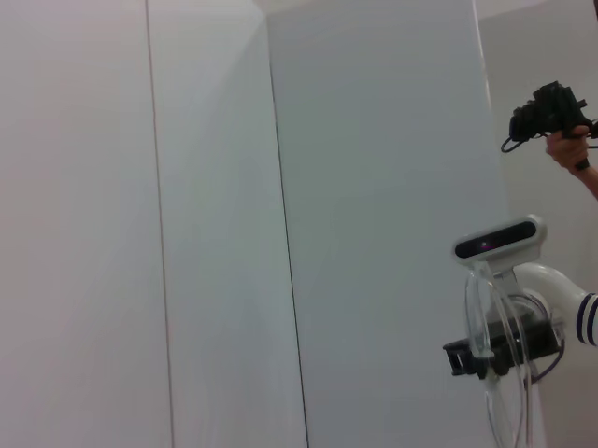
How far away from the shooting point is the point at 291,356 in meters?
1.000

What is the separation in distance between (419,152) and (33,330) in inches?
28.08

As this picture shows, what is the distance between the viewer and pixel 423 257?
3.229 feet

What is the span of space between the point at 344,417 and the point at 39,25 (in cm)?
76.2

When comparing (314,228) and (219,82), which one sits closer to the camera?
(219,82)

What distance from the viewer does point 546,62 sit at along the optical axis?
1.970 m

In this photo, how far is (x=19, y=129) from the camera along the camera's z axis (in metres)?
0.519

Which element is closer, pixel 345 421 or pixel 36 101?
pixel 36 101

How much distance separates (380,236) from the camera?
1.012m

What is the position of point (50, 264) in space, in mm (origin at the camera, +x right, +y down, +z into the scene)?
(-223, 35, 531)

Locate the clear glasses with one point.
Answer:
(495, 373)

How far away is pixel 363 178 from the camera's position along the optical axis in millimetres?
1034

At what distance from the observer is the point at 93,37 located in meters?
0.633

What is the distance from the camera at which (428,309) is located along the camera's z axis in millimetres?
972

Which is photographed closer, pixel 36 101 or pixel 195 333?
pixel 36 101

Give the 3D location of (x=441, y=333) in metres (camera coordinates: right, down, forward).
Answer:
(0.250, 0.180, 0.960)

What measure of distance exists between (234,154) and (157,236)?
26.8cm

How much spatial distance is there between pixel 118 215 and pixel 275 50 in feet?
2.027
